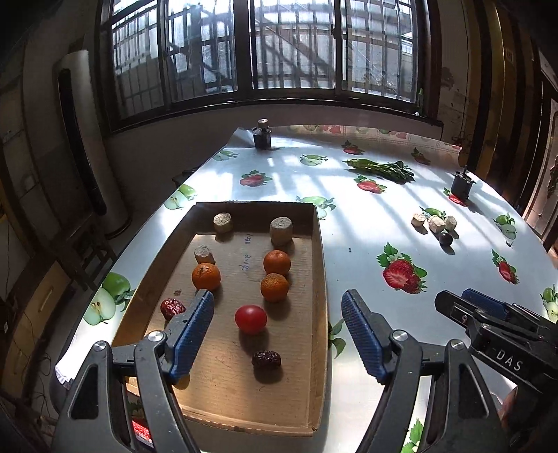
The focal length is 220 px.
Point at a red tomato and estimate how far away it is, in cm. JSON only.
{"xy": [250, 319], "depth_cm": 19.1}
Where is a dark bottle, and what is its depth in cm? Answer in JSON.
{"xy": [262, 137], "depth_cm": 64.2}
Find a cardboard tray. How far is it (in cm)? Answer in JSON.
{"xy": [319, 265], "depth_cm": 24.7}
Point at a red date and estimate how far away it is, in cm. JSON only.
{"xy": [173, 308], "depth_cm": 19.9}
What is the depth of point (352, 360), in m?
0.177
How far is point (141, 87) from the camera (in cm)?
123.9
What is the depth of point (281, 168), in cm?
52.7
